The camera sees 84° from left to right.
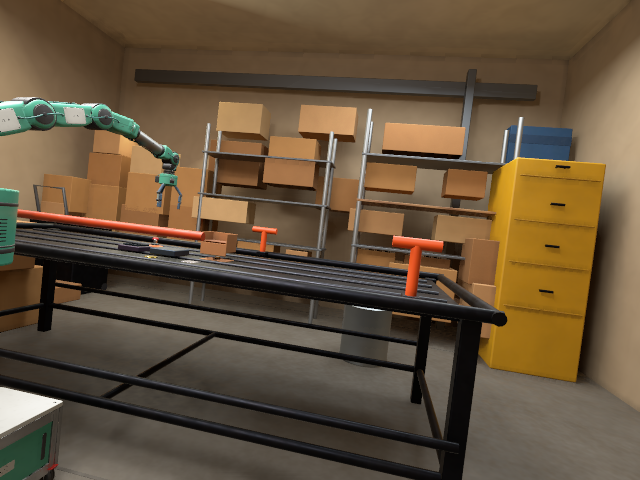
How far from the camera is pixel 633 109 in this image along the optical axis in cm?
317.7

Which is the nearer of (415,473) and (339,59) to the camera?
(415,473)

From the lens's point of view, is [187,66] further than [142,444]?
Yes

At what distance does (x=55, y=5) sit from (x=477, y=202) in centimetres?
593.5

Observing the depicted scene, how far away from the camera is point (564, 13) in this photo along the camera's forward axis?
3684mm

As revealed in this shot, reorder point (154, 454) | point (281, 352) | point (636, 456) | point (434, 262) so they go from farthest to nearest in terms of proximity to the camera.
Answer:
1. point (434, 262)
2. point (281, 352)
3. point (636, 456)
4. point (154, 454)

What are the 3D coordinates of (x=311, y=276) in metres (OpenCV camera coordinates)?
(-0.044, 0.189, 1.846)

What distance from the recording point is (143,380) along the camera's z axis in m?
1.463

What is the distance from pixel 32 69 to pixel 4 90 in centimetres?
46.8

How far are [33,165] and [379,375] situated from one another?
4775mm

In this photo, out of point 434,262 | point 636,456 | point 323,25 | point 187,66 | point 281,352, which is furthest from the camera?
point 187,66

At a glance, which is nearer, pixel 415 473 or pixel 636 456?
pixel 415 473

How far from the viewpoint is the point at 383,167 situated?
12.929 ft

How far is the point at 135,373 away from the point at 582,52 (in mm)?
5642

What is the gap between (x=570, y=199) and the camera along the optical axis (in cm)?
314.8

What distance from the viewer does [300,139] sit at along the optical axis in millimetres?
4450

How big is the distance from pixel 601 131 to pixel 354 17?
2931mm

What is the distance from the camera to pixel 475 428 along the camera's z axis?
2.167 meters

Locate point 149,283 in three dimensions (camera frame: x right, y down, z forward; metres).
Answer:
(-2.549, 0.650, 5.330)

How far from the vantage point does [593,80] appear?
3900mm

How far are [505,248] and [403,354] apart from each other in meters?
1.362

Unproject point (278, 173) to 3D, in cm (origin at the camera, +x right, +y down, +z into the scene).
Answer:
(-48.0, -76.9, 412.0)

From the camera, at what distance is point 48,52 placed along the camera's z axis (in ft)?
14.581
